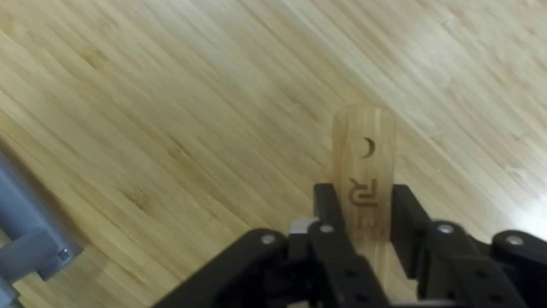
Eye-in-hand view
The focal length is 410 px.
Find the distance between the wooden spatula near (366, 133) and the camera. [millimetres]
156 mm.

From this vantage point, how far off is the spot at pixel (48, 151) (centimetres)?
21.0 cm.

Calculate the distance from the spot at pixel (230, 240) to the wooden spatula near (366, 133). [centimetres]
9.6 cm.

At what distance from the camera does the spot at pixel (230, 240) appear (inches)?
8.3 in.

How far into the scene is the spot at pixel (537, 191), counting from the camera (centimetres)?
20.1 cm.

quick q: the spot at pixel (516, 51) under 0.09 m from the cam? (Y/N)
N.

